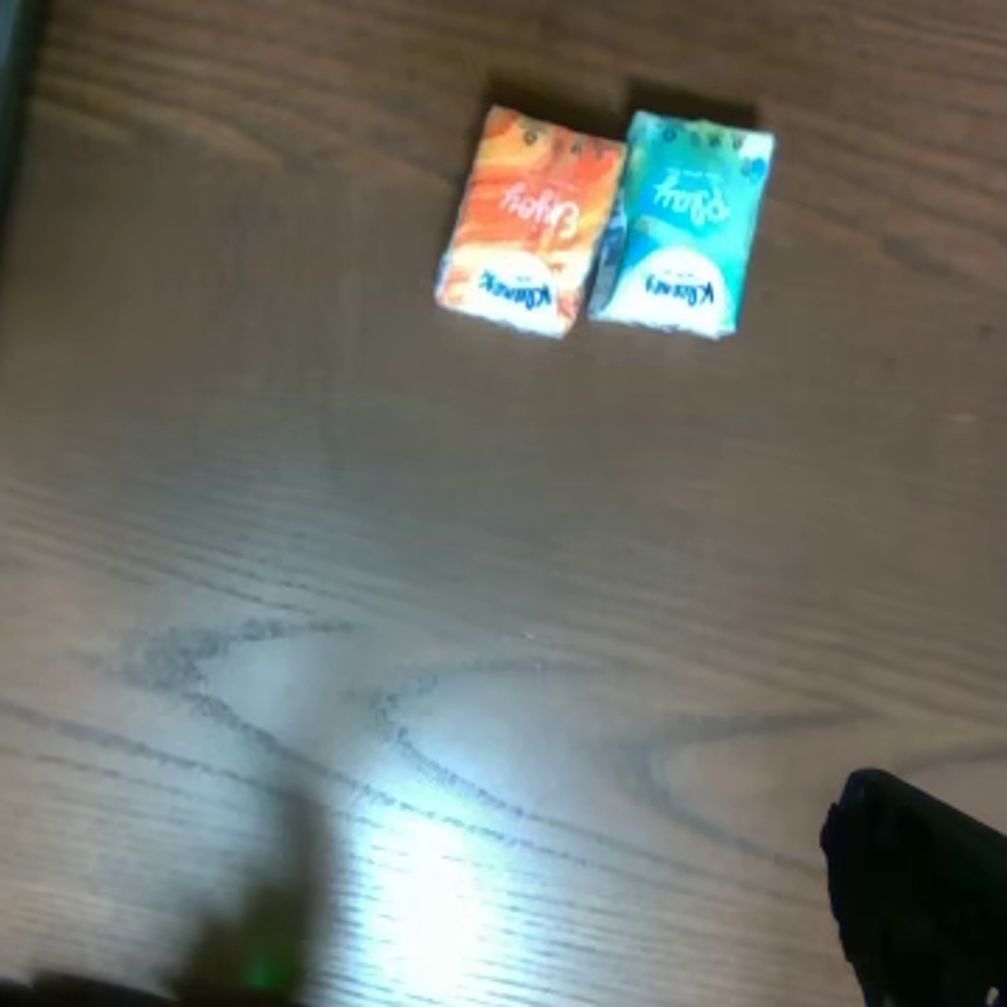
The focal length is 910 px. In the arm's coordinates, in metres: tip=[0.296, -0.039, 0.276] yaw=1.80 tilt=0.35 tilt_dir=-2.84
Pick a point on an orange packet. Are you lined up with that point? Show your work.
Orange packet: at (544, 183)
Going straight down, the gripper lands at: (396, 513)
Offset right in the image ≈ 0.052 m
Offset up in the image ≈ 0.126 m
Image right, in the arm's axes = (cos(yaw), sin(yaw)) = (cos(1.80), sin(1.80)) = (-0.227, 0.974)
Image up, in the arm's axes = (-sin(yaw), cos(yaw)) = (-0.974, -0.227)
Move = offset right * image right + offset up * image up = 0.052 * (-0.227, 0.974) + 0.126 * (-0.974, -0.227) = (-0.135, 0.022) m
New position = tip + move = (0.296, -0.039) + (-0.135, 0.022) = (0.161, -0.017) m
Length of the move = sqrt((-0.135)^2 + 0.022^2) = 0.137 m
Lined up (within 0.02 m)? 0.137 >= 0.02, so no
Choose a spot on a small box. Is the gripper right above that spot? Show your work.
Small box: at (697, 163)
Going straight down, the gripper lands at: (396, 513)
Offset right in the image ≈ 0.106 m
Offset up in the image ≈ 0.132 m
Image right, in the arm's axes = (cos(yaw), sin(yaw)) = (cos(1.80), sin(1.80)) = (-0.227, 0.974)
Image up, in the arm's axes = (-sin(yaw), cos(yaw)) = (-0.974, -0.227)
Move = offset right * image right + offset up * image up = 0.106 * (-0.227, 0.974) + 0.132 * (-0.974, -0.227) = (-0.153, 0.073) m
New position = tip + move = (0.296, -0.039) + (-0.153, 0.073) = (0.143, 0.034) m
Length of the move = sqrt((-0.153)^2 + 0.073^2) = 0.170 m
Lined up (within 0.02 m)? 0.170 >= 0.02, so no
